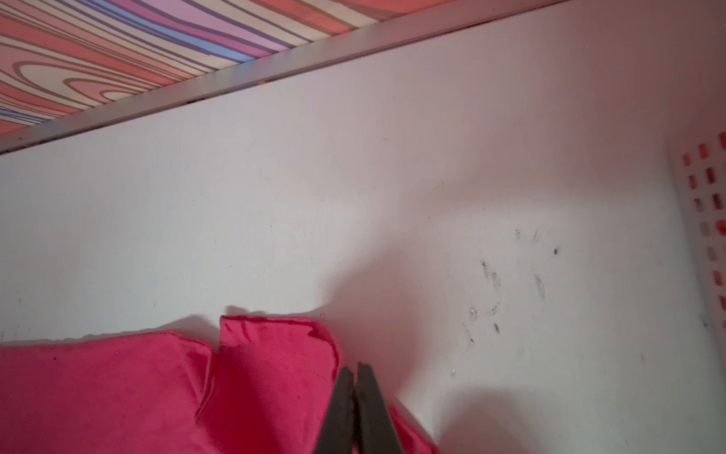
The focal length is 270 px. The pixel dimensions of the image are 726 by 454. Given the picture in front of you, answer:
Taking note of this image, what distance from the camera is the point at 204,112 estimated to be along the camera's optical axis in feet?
0.795

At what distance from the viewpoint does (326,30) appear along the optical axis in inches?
8.89

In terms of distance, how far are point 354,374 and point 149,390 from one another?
0.641 feet

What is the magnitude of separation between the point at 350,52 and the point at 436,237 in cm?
15.4

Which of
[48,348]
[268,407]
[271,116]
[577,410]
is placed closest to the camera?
[577,410]

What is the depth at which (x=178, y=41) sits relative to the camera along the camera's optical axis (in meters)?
0.229

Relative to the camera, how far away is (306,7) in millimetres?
207

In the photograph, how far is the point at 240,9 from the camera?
0.205m

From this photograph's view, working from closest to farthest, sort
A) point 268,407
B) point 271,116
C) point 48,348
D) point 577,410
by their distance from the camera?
point 577,410 < point 268,407 < point 271,116 < point 48,348

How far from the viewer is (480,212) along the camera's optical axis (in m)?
0.176

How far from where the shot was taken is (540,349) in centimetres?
16.2

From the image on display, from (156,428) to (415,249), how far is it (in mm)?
260

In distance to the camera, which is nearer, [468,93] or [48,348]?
[468,93]

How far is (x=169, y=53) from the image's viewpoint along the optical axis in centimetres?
24.0

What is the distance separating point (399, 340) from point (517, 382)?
71 millimetres

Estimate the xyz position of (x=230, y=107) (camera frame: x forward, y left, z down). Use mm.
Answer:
(235, 116, -98)

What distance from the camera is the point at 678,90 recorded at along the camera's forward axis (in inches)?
6.07

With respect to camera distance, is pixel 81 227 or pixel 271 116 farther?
pixel 81 227

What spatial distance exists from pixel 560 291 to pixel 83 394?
0.410 metres

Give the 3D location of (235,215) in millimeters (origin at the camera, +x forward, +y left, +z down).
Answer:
(225, 107, -9)

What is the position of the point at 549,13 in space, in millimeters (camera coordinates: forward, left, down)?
(174, -117, -126)

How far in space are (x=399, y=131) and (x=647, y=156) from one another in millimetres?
140

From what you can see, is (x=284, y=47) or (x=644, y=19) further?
(x=284, y=47)
